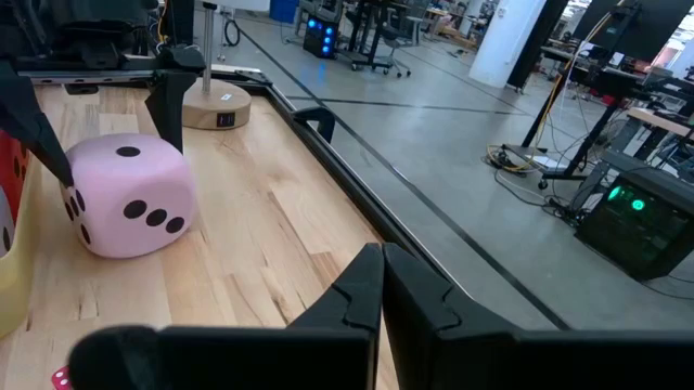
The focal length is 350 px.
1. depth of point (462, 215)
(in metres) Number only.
2.297
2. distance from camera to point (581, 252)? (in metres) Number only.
2.259
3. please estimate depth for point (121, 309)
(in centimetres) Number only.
25.6
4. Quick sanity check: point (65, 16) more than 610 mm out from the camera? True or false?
false
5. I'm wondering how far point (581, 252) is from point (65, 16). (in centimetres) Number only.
268.3
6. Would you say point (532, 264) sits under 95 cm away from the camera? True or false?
false
